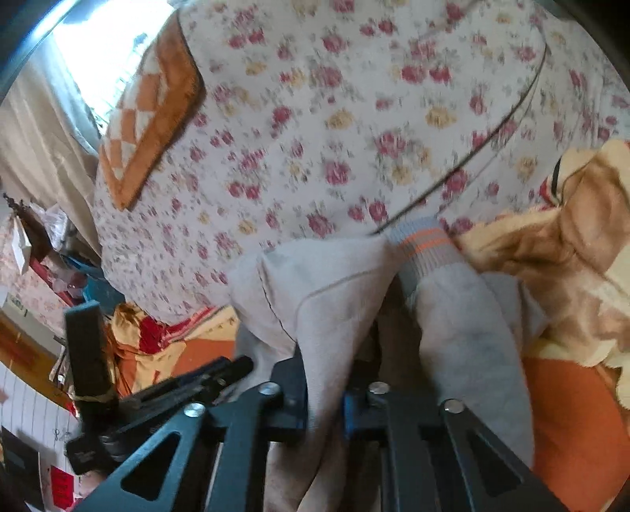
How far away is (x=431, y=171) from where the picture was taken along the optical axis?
0.19 metres

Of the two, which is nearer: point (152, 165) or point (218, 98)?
point (218, 98)

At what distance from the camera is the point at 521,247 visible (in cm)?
16.0

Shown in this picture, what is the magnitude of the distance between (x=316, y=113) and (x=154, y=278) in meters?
0.53

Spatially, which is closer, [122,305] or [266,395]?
[266,395]

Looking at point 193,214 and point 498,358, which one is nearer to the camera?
point 498,358

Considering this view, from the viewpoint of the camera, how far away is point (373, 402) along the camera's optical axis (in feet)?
0.25

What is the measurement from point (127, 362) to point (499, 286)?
2.692ft

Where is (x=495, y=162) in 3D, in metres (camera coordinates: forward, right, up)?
(0.160, 0.165, 0.107)

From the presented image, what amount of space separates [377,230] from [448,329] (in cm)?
14.9

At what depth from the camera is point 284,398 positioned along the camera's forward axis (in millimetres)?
82

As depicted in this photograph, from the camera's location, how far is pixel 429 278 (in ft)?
0.44

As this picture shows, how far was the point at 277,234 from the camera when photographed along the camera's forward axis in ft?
0.96

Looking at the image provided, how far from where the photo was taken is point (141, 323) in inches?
23.19

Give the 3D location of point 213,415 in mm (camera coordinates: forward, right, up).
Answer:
(70, -36, -48)

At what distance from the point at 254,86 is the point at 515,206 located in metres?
0.33

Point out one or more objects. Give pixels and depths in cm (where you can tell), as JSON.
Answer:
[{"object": "grey-and-orange striped cuff", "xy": [425, 248], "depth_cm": 15.0}, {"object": "sweatshirt", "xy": [327, 292]}, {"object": "orange checked cushion", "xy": [149, 114], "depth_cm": 26.1}]

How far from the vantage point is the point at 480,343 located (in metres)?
0.10
